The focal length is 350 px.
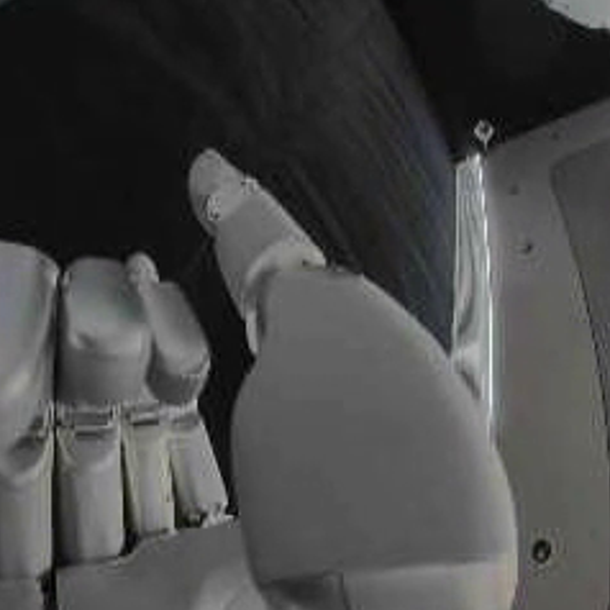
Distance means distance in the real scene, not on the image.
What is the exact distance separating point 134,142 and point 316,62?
0.93m

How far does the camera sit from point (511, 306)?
6.562 ft

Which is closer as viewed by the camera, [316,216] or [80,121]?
[80,121]

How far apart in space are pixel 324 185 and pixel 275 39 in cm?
45.1

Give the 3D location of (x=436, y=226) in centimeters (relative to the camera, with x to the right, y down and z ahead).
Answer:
(85.3, -39.8, 216.5)

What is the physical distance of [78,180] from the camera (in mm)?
514

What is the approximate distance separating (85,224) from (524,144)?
3.47 meters

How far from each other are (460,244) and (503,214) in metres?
0.42

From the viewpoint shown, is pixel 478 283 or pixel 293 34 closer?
pixel 293 34

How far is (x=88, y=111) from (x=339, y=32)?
138.9 cm

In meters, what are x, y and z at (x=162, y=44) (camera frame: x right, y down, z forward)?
(-0.320, -0.514, 0.705)

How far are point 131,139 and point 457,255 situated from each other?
7.813 feet

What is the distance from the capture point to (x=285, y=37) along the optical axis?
1.14m

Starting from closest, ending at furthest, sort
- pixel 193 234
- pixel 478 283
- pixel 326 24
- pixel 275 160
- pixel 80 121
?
pixel 80 121 < pixel 193 234 < pixel 275 160 < pixel 326 24 < pixel 478 283

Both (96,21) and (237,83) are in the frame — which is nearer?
(96,21)

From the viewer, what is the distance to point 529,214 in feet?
7.70

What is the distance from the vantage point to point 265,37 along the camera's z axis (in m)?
1.04

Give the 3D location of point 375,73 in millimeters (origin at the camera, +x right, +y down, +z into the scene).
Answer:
(426, -1024, 1789)

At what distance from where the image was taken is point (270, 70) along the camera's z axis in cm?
103.3

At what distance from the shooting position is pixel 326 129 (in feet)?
4.09

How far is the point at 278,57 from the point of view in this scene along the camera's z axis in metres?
1.08

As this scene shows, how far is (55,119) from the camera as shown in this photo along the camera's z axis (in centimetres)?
48.2

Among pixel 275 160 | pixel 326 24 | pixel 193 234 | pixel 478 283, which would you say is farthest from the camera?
pixel 478 283
